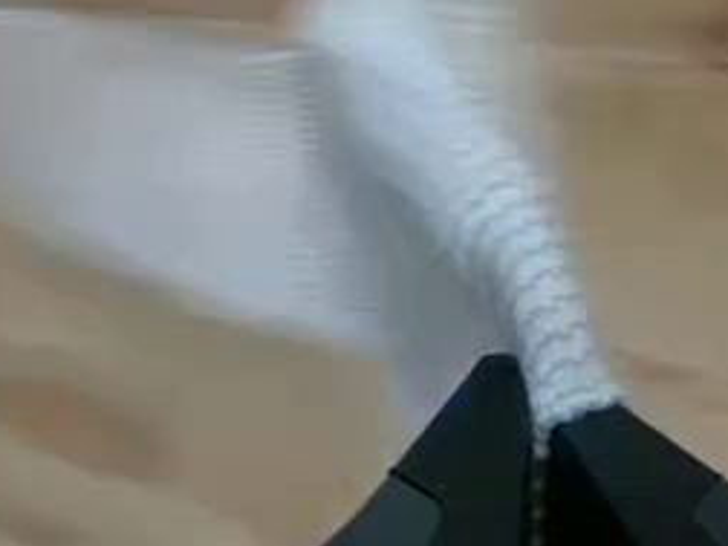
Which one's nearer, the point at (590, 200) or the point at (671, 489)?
The point at (671, 489).

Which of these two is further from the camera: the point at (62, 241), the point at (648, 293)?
The point at (62, 241).

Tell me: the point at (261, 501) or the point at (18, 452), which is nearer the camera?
The point at (261, 501).

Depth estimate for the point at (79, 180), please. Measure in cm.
37.1 cm.

